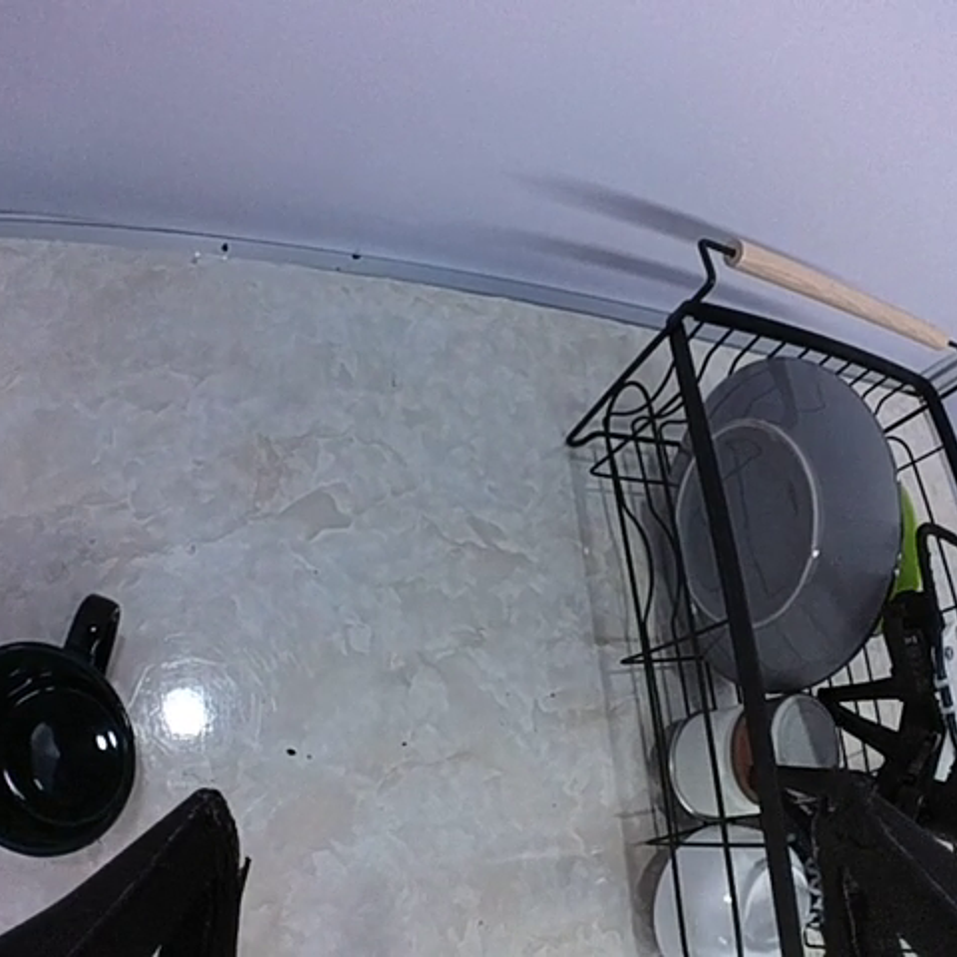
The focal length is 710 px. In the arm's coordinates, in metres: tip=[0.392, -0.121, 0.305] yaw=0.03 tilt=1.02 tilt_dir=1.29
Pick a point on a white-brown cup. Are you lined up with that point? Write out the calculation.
White-brown cup: pixel (726, 752)
Spot straight below the gripper: (274, 820)
Gap right in the image: about 0.240 m
Gap up in the image: about 0.039 m
Image right, in the arm's axes = (cos(yaw), sin(yaw)) = (cos(0.03), sin(0.03)) = (1.000, 0.030)
Image up, in the arm's axes = (-sin(yaw), cos(yaw)) = (-0.030, 1.000)
Move = gap right * image right + gap up * image up = 0.240 * (1.000, 0.030) + 0.039 * (-0.030, 1.000) = (0.239, 0.046) m
New position = tip + move = (0.392, -0.121) + (0.239, 0.046) = (0.631, -0.075) m
Distance to move = sqrt(0.239^2 + 0.046^2) = 0.243 m
Lined up (within 0.02 m)? 0.243 >= 0.02, so no
